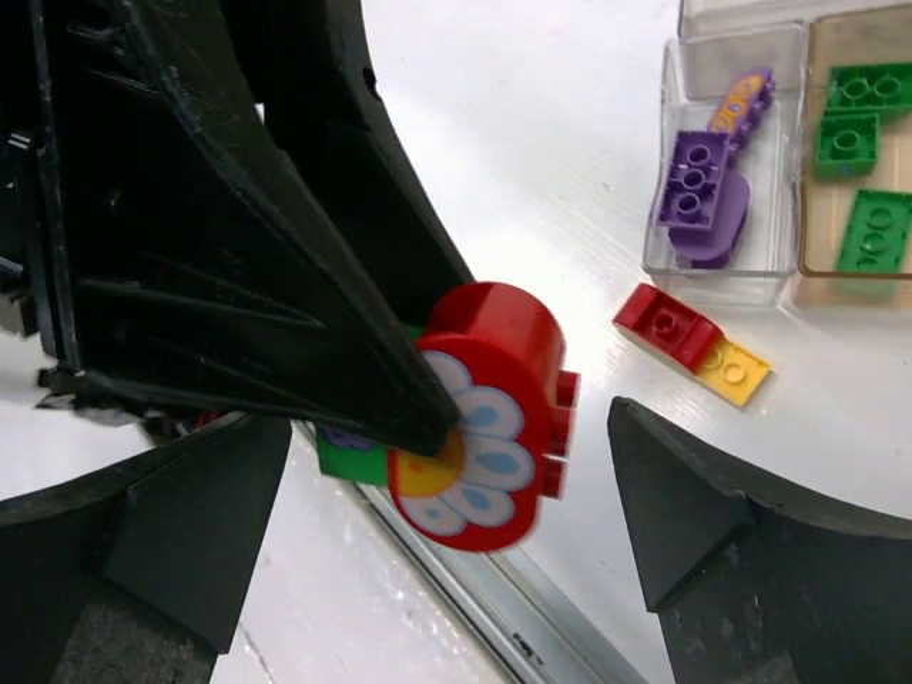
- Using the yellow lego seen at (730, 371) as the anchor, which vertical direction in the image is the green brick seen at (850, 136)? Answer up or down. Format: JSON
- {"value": "up"}
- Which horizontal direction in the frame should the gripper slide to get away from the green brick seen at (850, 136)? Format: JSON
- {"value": "left"}
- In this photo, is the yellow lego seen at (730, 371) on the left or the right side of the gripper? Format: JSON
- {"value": "right"}
